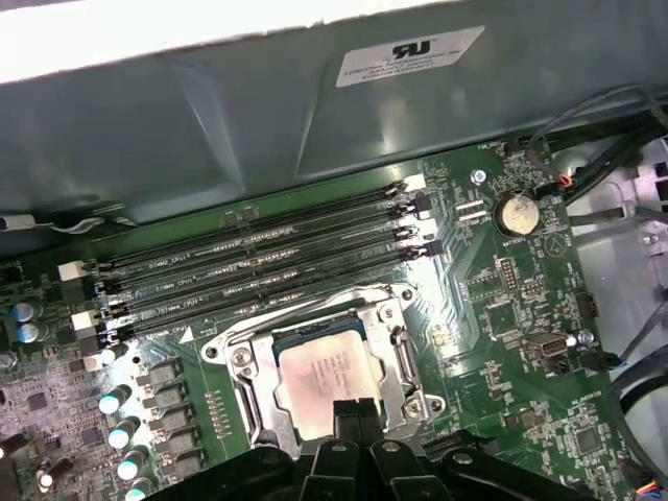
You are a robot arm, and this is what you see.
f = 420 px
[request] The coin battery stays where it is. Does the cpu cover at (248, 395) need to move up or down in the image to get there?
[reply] up
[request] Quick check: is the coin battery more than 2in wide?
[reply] No
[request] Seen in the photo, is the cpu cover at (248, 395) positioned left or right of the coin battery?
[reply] left
